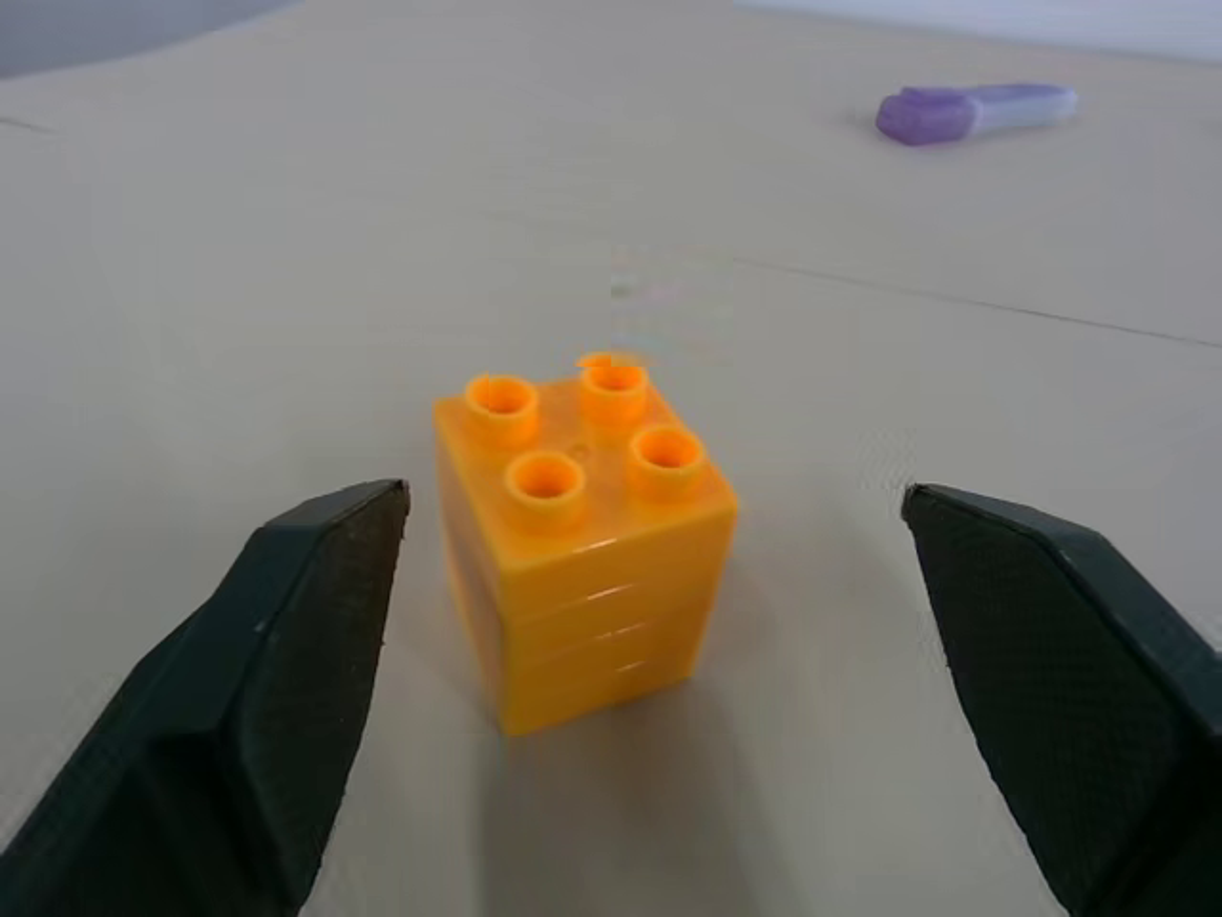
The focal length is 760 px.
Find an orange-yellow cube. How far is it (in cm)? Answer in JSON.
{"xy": [583, 551], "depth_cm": 9.1}
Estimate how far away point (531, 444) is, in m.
0.104
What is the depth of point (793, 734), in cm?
11.2
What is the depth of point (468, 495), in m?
0.097
